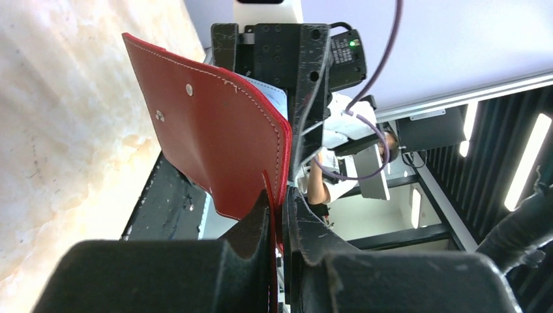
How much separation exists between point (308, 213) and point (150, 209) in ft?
0.82

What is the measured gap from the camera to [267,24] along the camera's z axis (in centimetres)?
22.4

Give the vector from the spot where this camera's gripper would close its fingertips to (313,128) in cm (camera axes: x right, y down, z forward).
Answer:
(2.7, -4.3, 8.5)

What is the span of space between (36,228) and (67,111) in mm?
96

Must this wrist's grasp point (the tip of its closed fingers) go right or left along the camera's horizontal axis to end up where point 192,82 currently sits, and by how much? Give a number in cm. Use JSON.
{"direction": "left", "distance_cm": 4.6}

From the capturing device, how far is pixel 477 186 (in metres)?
3.61

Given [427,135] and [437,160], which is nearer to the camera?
[427,135]

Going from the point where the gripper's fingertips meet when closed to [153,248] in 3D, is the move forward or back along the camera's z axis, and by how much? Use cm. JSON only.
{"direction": "back", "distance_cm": 11.5}

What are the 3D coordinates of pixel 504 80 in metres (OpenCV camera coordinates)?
(0.609, -0.207, 0.759)

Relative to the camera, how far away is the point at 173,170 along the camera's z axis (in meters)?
0.37

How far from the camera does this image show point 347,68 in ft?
0.98

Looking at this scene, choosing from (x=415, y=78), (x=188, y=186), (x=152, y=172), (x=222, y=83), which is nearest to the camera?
(x=222, y=83)

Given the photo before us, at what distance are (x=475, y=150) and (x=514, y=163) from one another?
64.9 centimetres

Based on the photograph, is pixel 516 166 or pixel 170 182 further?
pixel 516 166

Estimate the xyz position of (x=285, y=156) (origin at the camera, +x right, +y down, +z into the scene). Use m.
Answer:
(0.002, 0.000, 0.123)

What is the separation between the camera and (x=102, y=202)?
24.4cm

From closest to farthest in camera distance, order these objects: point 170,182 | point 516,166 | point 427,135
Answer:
point 170,182, point 427,135, point 516,166

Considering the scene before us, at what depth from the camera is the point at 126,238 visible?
260mm

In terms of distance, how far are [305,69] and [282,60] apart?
26mm

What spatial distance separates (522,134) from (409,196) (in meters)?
2.41

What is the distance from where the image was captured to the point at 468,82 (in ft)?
2.49

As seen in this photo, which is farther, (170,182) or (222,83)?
(170,182)

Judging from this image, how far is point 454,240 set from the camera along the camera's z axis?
4.08 metres

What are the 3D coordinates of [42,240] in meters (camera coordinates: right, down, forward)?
(-0.158, 0.056, 0.185)

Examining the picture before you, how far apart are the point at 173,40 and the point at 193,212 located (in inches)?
11.31

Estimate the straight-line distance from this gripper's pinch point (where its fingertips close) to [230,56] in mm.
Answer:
125

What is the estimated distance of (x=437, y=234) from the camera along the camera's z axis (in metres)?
4.21
